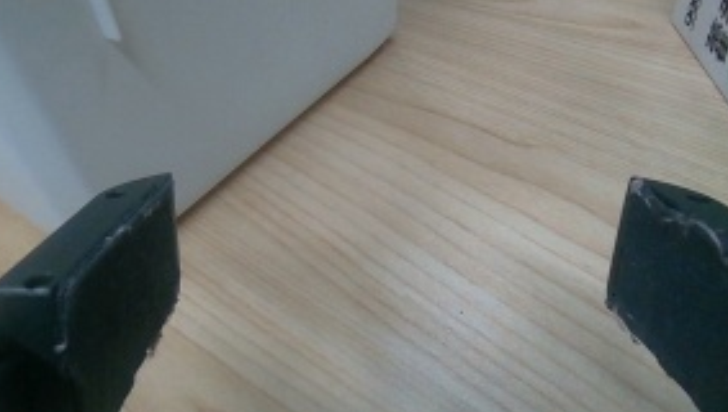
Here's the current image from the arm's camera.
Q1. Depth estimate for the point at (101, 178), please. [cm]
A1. I'd say 13.8 cm.

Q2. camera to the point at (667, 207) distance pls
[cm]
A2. The camera is 8.3 cm from the point at (667, 207).

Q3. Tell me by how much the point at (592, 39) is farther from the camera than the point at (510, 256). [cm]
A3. by 7.2 cm

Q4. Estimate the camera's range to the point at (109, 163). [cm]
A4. It's roughly 13.8 cm from the lens.

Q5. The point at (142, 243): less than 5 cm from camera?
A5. no

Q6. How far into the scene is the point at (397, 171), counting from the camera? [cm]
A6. Approximately 18.4 cm.

